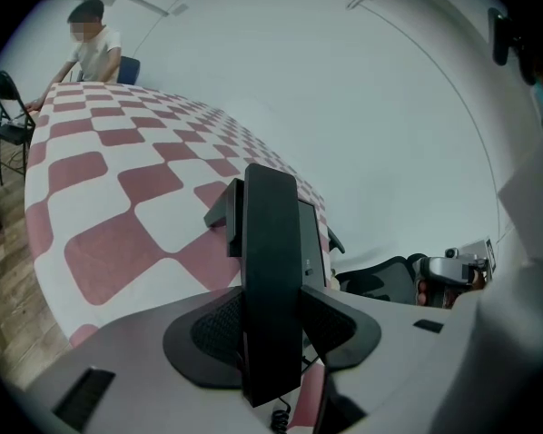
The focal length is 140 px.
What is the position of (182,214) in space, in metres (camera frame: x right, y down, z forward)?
(-0.116, -0.003, 0.159)

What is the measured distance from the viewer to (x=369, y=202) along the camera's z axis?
0.785 metres

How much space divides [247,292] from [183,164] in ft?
0.802

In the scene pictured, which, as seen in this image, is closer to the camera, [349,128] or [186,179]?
[186,179]

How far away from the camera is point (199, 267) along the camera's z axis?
134 mm

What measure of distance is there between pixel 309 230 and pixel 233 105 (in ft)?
3.588

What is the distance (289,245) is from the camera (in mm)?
111

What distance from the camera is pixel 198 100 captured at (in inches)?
33.53

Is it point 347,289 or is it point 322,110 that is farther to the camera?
point 347,289

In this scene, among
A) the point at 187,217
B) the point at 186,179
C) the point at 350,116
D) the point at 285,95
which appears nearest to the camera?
the point at 187,217

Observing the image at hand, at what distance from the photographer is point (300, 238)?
0.379 feet

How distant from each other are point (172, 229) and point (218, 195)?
4.24 inches

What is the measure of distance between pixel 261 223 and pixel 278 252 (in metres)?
0.027

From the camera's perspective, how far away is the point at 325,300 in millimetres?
77

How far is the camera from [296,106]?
27.99 inches

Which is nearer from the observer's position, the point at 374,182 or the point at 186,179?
the point at 186,179

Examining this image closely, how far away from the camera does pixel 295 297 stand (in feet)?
0.335

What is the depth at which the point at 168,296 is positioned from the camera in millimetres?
96

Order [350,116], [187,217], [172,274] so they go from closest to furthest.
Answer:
[172,274]
[187,217]
[350,116]

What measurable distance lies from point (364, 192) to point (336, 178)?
208 millimetres

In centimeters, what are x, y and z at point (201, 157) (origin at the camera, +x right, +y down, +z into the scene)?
(-15.7, -13.3, 27.2)

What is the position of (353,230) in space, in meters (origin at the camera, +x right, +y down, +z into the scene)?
(0.583, 0.093, 0.886)

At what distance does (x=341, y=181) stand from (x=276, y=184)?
2.742 ft
